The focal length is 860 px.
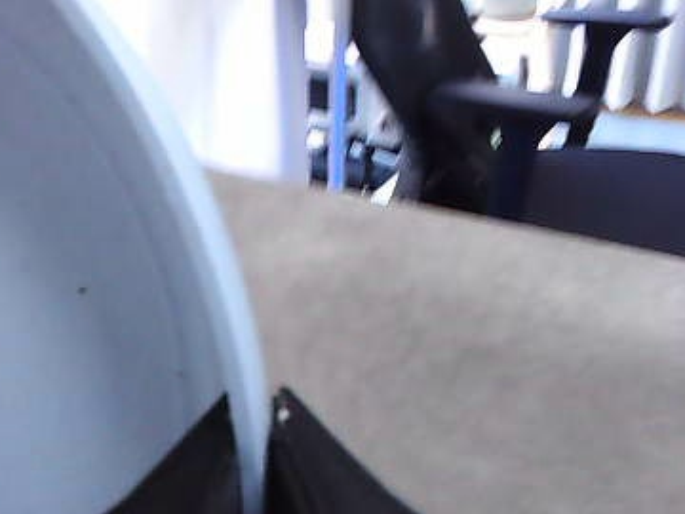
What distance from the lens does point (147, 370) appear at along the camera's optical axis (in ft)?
0.465

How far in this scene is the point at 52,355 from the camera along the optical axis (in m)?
0.149

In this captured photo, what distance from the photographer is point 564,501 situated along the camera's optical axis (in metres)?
0.495

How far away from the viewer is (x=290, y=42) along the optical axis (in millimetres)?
1406

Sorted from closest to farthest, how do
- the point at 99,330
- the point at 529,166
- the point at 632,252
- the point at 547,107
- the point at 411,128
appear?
the point at 99,330, the point at 632,252, the point at 547,107, the point at 529,166, the point at 411,128

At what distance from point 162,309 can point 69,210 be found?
0.023 metres

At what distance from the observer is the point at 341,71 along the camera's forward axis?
1173 mm

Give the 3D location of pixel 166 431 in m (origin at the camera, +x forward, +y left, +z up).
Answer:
(0.144, 0.030, -0.029)

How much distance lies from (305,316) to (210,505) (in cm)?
54.8

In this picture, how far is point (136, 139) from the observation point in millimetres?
120

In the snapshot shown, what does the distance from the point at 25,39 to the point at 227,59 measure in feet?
3.669

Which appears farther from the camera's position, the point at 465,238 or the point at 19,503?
the point at 465,238

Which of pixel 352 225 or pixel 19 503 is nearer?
pixel 19 503

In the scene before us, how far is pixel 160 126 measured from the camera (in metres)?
0.101

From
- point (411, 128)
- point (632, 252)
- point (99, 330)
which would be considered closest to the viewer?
point (99, 330)

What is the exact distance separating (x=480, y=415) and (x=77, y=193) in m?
0.451

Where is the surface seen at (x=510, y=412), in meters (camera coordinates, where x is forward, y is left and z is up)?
(0.559, -0.105, -0.098)

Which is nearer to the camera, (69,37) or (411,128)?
(69,37)

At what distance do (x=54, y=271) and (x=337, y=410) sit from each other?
1.382 ft

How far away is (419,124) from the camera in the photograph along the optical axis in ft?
4.845

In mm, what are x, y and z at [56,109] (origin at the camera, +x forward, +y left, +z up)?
(130, 44, 23)

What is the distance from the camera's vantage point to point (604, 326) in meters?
0.648
